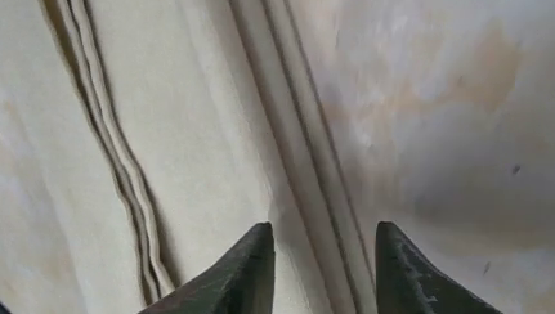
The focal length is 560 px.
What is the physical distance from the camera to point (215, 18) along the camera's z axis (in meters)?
0.156

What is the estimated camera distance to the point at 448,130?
5.26 inches

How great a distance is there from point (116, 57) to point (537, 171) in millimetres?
154

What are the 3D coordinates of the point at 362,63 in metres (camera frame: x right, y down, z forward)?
(0.023, -0.024, 0.145)

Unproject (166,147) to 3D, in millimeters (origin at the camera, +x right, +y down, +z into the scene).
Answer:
(-40, -4, 210)

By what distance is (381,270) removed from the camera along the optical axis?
142 mm

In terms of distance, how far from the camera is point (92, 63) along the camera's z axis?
8.75 inches

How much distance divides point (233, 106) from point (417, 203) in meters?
0.059

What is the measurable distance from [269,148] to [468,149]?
5.7 centimetres

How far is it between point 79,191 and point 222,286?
18.5cm

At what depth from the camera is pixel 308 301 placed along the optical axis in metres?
0.172

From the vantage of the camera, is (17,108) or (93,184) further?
(17,108)

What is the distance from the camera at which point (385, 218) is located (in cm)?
15.6

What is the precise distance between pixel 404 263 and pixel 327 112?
0.198 ft

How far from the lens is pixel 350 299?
175 mm

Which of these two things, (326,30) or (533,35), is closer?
(533,35)

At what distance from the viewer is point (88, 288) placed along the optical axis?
29.3 cm

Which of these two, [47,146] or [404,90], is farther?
[47,146]

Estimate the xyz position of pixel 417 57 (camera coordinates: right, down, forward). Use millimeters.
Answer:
(34, -24, 133)

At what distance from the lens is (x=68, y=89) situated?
239mm

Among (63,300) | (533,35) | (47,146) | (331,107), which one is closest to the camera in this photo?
(533,35)

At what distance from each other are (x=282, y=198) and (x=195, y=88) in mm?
49

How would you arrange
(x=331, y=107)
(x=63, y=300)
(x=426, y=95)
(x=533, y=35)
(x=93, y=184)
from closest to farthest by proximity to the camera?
1. (x=533, y=35)
2. (x=426, y=95)
3. (x=331, y=107)
4. (x=93, y=184)
5. (x=63, y=300)
